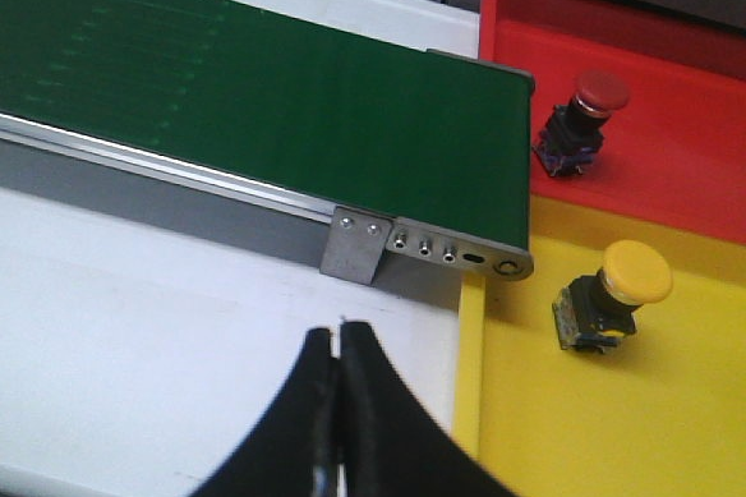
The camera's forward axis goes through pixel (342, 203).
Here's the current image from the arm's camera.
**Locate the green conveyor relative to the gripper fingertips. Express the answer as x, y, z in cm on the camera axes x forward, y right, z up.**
26.3, -16.0, 12.0

